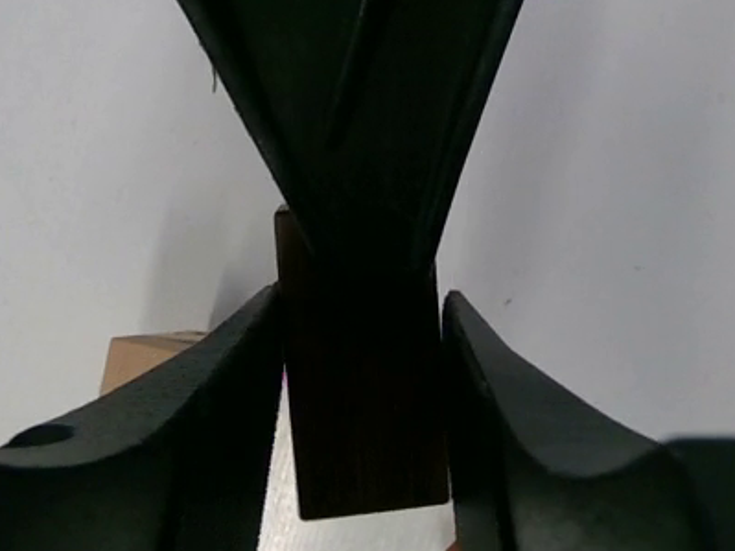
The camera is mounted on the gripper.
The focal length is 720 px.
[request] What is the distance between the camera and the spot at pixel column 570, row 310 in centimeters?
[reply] 36.8
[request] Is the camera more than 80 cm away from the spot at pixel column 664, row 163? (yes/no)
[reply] no
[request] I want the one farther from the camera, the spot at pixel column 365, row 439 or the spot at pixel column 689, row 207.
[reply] spot at pixel column 689, row 207
